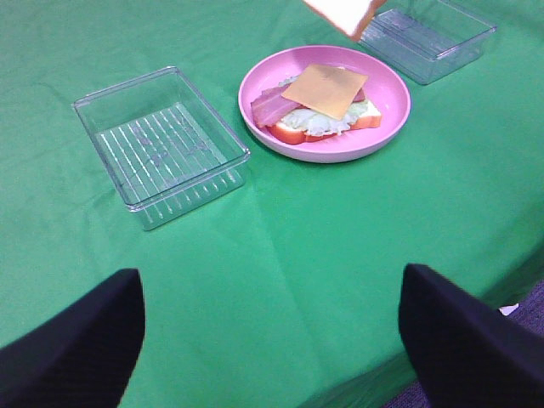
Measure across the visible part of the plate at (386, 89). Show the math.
True size ≈ 20.7 cm
Edges: (239, 104), (410, 104)
Size in pixels = 410 − 239 = 171 px
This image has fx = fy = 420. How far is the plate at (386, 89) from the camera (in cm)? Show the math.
Distance = focal length × true size ÷ size in pixels = 420 × 20.7 ÷ 171 = 50.8 cm
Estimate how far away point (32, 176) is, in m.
0.48
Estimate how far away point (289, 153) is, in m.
0.47
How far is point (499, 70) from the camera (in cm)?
59.7
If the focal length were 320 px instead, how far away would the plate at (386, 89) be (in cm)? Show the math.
Distance = focal length × true size ÷ size in pixels = 320 × 20.7 ÷ 171 = 38.7 cm
